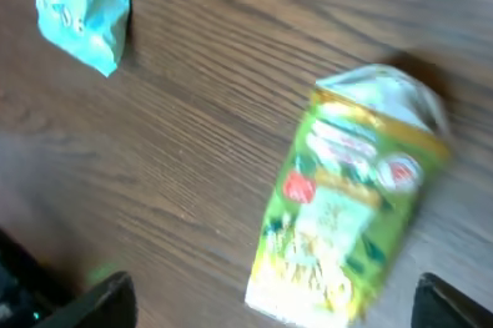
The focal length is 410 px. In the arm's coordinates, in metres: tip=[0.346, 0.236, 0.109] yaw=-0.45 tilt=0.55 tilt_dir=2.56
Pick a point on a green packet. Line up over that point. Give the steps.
Green packet: at (368, 152)
Spot straight below the gripper: (367, 187)
Offset right in the picture ~ -0.001 m
Offset up in the picture ~ 0.014 m
Picture right, in the arm's axes = (cos(yaw), sin(yaw)) = (cos(-0.45), sin(-0.45)) = (0.900, -0.435)
Picture up, in the arm's axes = (-sin(yaw), cos(yaw)) = (0.435, 0.900)
Move = offset right * picture right + offset up * picture up = -0.001 * (0.900, -0.435) + 0.014 * (0.435, 0.900) = (0.005, 0.013) m
Goal = tip + move = (0.346, 0.236) + (0.005, 0.013) = (0.351, 0.249) m
Length of the move = sqrt(0.005**2 + 0.013**2) = 0.014 m
Lined up already (within 0.02 m)? 0.014 < 0.02, so yes
